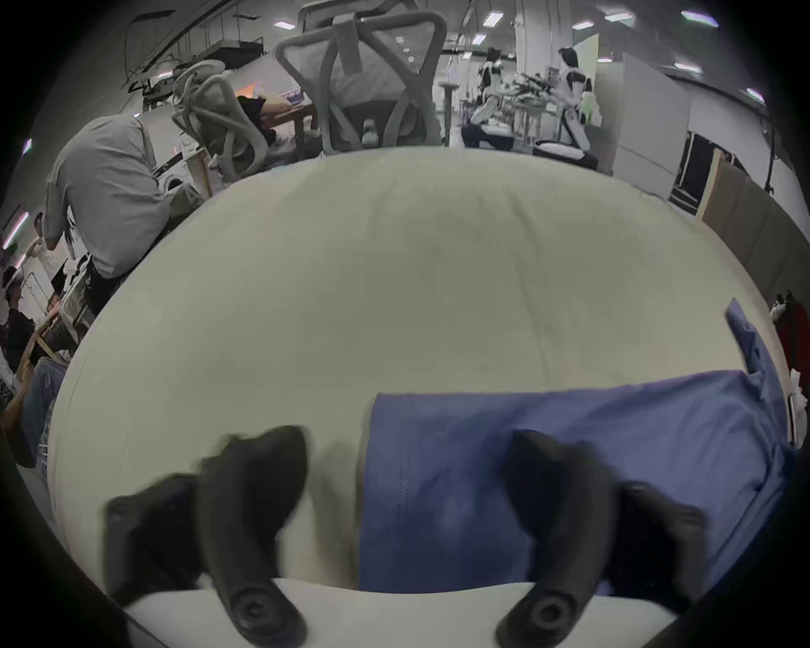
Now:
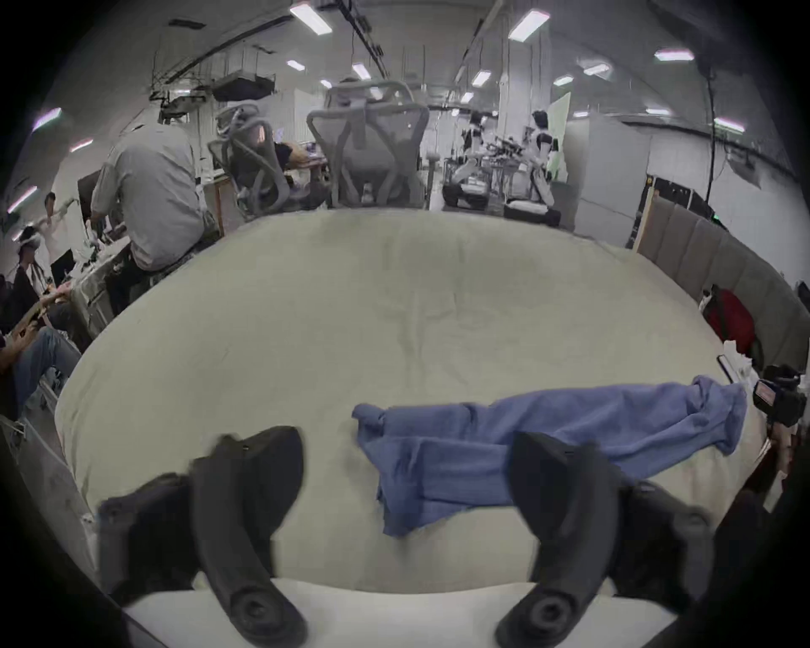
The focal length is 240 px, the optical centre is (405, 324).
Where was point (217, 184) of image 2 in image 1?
[200, 156]
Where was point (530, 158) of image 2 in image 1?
[561, 98]
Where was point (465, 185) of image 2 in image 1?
[486, 126]
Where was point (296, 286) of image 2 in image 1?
[217, 308]
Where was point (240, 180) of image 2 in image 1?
[212, 147]
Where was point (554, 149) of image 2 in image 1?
[588, 90]
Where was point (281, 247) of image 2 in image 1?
[233, 224]
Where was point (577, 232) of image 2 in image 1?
[616, 182]
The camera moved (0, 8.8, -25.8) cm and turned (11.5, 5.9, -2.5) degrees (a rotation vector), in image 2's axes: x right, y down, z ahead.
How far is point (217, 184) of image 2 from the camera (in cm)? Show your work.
In image 1: (200, 156)
Lens distortion: too large to triangulate
Depth ≈ 145.2 cm
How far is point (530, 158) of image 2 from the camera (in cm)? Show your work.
In image 1: (561, 98)
Lens distortion: too large to triangulate
Depth ≈ 203.0 cm
